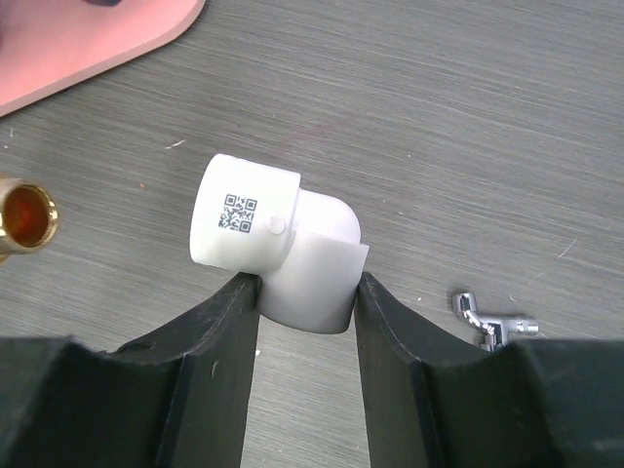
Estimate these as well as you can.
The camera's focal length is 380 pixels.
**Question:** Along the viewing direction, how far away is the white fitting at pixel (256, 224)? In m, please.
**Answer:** 0.125

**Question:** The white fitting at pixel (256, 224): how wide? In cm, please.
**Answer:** 5.9

